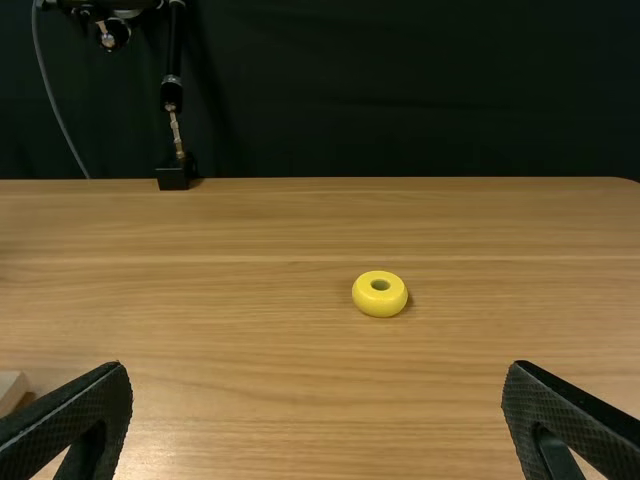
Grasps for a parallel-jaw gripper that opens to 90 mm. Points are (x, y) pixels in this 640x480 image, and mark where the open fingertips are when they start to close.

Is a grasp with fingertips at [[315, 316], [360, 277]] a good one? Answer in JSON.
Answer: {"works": false, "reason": "slips"}

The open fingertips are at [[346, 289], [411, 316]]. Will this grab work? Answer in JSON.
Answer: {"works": true}

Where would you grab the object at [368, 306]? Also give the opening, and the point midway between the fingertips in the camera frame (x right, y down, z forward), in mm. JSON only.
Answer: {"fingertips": [[340, 296], [418, 304]], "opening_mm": 70, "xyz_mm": [59, 53, 351]}

